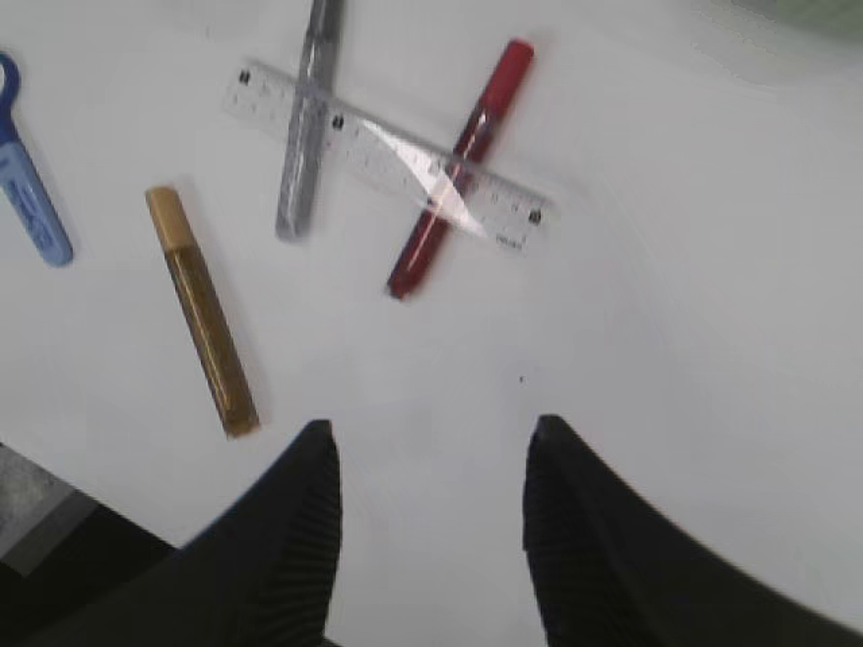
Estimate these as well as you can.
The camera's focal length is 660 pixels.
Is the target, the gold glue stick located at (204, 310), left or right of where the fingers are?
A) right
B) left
B
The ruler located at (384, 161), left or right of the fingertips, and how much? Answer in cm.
1.6cm to the left
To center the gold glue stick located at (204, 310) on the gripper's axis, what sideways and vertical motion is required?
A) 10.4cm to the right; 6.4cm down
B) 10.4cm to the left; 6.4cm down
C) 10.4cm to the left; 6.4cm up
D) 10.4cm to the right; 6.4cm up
B
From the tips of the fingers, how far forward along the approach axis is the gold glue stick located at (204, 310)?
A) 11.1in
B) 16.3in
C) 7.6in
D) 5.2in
C
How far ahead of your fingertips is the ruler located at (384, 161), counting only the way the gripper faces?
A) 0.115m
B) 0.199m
B
